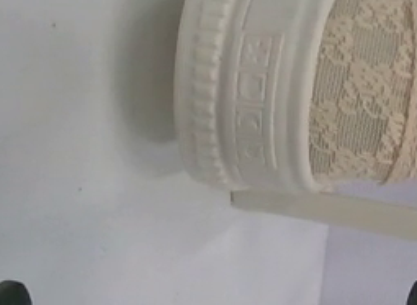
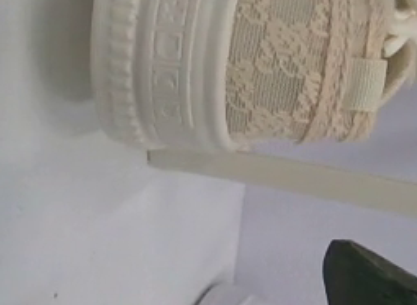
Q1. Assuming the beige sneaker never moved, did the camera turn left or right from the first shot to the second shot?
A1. right

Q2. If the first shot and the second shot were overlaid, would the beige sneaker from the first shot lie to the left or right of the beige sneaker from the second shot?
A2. right

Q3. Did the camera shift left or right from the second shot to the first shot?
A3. left

